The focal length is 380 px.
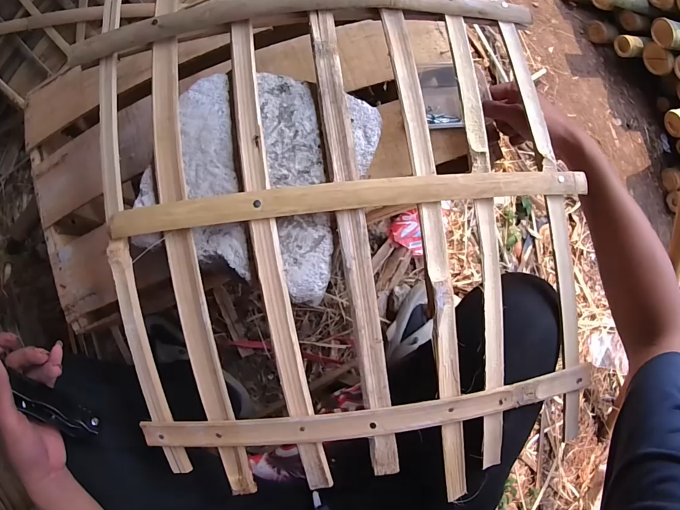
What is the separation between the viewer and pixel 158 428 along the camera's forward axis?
29.1 cm

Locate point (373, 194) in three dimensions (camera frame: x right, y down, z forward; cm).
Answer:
(2.7, -5.0, 30.8)

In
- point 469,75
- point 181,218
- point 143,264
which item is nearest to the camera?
point 181,218

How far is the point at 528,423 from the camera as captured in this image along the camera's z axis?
35.1 cm

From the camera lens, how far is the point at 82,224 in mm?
395

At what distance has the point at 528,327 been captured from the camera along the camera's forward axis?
340mm

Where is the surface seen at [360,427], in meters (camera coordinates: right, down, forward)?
(0.017, 0.149, 0.304)

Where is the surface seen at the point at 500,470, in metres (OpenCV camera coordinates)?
(0.175, 0.238, 0.341)

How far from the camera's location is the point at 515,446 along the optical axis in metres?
0.350

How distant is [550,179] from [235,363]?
63.9 cm

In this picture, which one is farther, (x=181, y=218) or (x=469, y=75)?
(x=469, y=75)

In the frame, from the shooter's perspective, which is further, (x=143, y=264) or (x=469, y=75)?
(x=143, y=264)

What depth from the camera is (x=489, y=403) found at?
31.2 cm

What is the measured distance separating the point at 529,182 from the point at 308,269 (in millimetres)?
220

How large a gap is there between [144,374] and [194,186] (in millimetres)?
174

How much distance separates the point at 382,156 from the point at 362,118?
106mm

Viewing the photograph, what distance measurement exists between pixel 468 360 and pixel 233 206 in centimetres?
24.4

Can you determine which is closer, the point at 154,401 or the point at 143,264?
the point at 154,401

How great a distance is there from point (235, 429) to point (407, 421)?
150mm

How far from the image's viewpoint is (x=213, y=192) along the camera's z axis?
1.017 feet

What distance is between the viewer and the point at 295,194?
0.302 m

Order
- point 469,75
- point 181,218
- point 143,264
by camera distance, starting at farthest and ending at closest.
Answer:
point 143,264
point 469,75
point 181,218

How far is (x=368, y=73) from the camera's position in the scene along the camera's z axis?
42.2 centimetres
